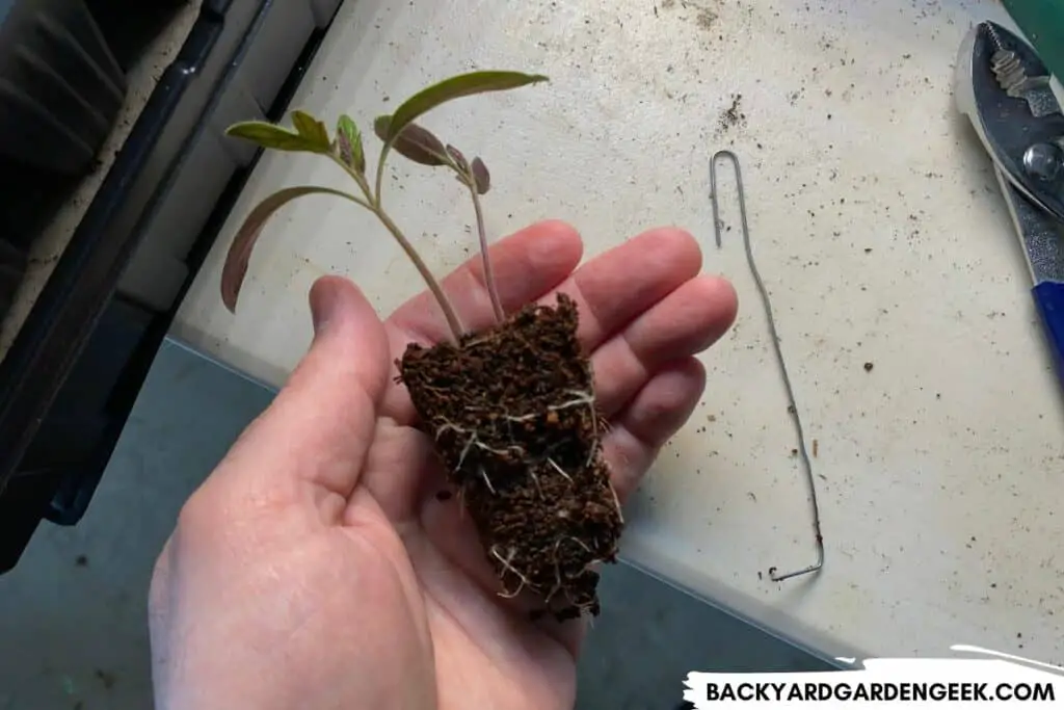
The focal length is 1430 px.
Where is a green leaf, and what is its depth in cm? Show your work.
Location: (455, 93)
Endpoints: (392, 116), (542, 76)
Size in pixels = sqrt((542 - 392)^2 + (116 - 76)^2) = 155 px
Real size ≈ 3.7 cm
Depth = focal length * real size / size in pixels = 1430 * 3.7 / 155 = 34.1 cm
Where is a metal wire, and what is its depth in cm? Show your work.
Location: (777, 348)
Endpoints: (722, 150), (818, 569)
Size in pixels = sqrt((818 - 722)^2 + (569 - 150)^2) = 430 px
Real size ≈ 13.2 cm
Depth = focal length * real size / size in pixels = 1430 * 13.2 / 430 = 43.9 cm
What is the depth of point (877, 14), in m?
0.48
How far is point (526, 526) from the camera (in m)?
0.36
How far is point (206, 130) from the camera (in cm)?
43.9
